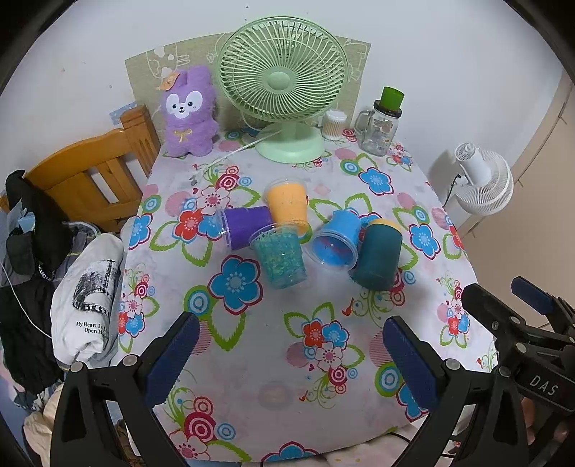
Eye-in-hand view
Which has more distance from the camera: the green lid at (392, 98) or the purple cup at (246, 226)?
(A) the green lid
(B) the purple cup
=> A
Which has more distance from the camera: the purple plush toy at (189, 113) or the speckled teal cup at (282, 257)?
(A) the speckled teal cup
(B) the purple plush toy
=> B
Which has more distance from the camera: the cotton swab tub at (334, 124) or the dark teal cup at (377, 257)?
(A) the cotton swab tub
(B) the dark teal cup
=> A
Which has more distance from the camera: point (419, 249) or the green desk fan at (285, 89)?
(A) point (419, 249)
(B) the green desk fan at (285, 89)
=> A
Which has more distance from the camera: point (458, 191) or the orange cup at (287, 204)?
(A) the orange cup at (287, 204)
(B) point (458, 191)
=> B
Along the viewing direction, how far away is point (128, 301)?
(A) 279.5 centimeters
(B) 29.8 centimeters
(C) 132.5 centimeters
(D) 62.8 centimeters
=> B
